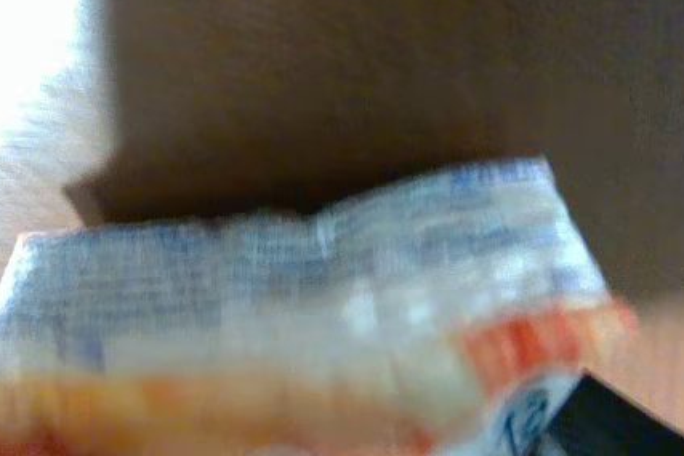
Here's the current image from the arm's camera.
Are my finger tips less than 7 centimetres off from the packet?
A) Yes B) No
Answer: A) Yes
